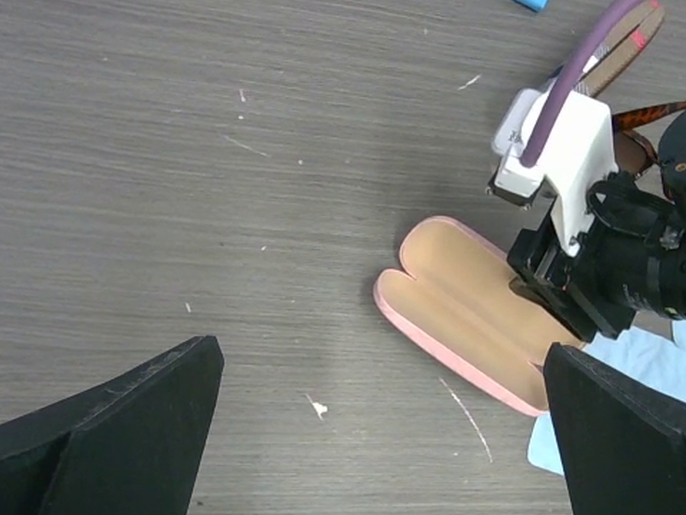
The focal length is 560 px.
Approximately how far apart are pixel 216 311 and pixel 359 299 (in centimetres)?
10.7

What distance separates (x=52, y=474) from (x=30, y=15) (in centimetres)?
44.9

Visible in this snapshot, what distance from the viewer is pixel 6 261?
1.331 feet

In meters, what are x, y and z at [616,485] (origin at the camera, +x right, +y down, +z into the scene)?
(0.051, 0.042, 0.097)

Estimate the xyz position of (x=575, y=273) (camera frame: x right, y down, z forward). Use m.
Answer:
(0.126, 0.009, 0.294)

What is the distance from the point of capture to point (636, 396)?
0.316ft

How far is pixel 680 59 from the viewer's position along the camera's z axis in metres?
0.501

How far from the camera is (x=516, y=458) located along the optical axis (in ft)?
1.417

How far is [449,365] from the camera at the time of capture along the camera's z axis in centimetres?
41.1

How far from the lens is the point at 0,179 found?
413 mm

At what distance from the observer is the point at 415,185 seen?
0.451 m

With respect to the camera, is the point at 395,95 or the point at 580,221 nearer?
the point at 580,221

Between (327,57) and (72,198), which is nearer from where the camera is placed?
(72,198)

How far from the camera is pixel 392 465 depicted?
419 millimetres

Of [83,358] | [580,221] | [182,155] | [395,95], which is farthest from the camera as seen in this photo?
[395,95]

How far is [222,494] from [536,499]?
9.66 inches

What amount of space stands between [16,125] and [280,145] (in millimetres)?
185

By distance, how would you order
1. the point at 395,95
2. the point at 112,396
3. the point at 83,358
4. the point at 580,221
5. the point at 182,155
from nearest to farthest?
the point at 112,396, the point at 580,221, the point at 83,358, the point at 182,155, the point at 395,95

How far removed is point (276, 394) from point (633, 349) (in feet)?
0.989

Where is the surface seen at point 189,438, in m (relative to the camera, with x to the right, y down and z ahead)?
(-0.035, 0.041, 0.128)

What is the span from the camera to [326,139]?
44.7 centimetres

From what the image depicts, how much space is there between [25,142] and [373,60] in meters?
0.266

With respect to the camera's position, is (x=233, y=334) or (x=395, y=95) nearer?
(x=233, y=334)
